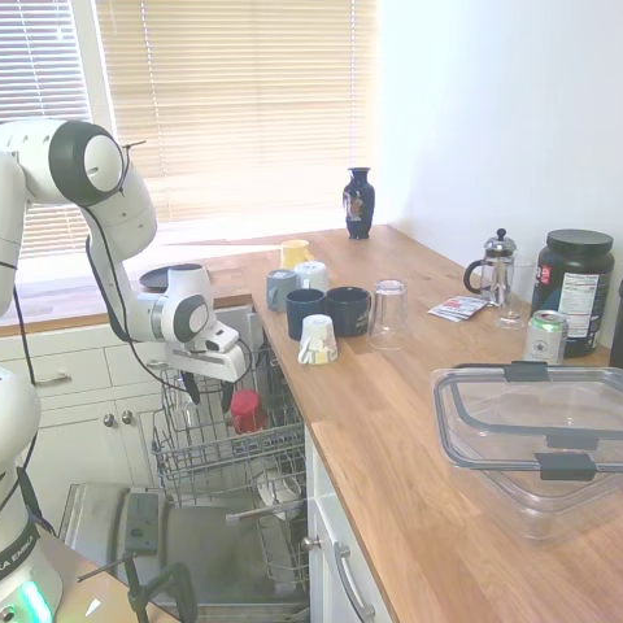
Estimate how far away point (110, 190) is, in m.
0.65
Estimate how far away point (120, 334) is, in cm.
98.4
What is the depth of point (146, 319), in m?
0.96
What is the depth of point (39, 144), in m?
0.61
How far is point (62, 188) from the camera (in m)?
0.62
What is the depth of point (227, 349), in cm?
106.4
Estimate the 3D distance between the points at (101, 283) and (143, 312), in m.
0.09
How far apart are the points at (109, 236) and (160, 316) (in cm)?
20.1
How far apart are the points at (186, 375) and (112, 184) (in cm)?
60.4
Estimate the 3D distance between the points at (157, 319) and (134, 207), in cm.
24.9
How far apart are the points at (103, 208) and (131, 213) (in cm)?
4.2
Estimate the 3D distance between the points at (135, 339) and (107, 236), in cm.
25.8
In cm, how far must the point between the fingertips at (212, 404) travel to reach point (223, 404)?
4.9
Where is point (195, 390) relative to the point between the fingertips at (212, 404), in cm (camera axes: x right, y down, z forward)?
-4.0, -3.3, 0.3
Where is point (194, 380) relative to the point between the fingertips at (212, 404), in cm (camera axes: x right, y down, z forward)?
-4.1, -5.5, -0.5
